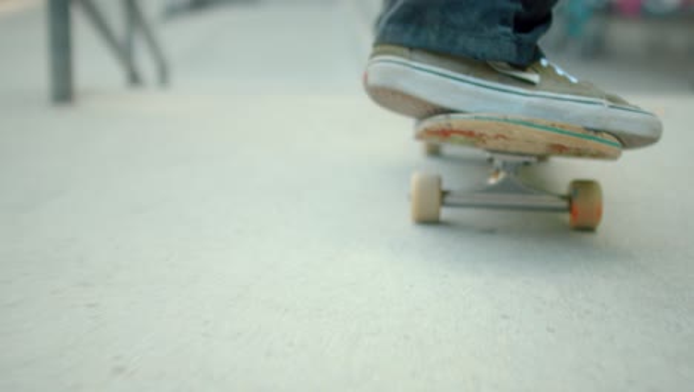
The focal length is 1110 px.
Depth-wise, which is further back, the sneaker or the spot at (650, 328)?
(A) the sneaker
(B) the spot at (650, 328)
(A)
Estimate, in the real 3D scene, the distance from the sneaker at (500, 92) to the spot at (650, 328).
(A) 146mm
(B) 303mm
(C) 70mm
(B)
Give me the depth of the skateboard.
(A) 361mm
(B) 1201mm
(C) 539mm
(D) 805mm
(B)
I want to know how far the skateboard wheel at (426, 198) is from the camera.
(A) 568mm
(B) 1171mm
(B)
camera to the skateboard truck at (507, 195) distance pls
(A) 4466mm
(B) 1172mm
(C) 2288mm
(B)
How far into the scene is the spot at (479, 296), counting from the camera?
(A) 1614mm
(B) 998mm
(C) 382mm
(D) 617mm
(B)
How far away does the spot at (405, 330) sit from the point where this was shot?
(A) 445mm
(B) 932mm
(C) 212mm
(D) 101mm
(B)
